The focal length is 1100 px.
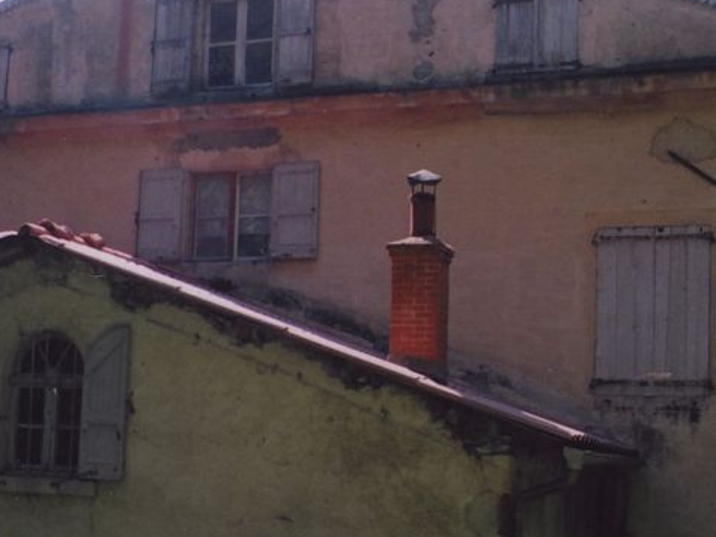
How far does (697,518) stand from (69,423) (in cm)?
619

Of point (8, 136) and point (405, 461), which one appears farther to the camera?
point (8, 136)

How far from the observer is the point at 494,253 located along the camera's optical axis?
12058 millimetres

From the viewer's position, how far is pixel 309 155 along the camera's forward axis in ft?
42.2

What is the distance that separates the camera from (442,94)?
483 inches

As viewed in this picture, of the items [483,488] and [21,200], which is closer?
[483,488]

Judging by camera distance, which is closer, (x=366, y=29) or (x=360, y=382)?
(x=360, y=382)

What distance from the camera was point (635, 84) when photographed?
11.8 meters

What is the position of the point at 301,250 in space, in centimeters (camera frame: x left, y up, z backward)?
(65, 20, -1261)

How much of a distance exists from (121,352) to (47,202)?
16.5 ft

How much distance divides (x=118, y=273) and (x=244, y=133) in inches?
170

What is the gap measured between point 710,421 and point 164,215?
651cm

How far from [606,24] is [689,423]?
14.3ft

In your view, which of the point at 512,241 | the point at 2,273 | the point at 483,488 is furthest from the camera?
the point at 512,241

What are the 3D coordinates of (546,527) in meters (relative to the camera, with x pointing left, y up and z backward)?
(-1.56, -2.15, -9.15)

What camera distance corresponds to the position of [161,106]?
1325 centimetres

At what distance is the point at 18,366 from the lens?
9.57 metres

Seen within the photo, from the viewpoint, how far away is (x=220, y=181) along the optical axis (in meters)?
13.3

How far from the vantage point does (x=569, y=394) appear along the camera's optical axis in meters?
11.5

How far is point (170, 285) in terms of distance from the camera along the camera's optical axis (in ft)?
29.5

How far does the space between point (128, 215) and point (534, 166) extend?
487 centimetres

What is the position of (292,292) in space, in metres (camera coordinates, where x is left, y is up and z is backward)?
(0.76, -0.28, -12.60)

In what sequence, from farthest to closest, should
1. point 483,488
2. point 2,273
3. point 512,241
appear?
point 512,241 → point 2,273 → point 483,488
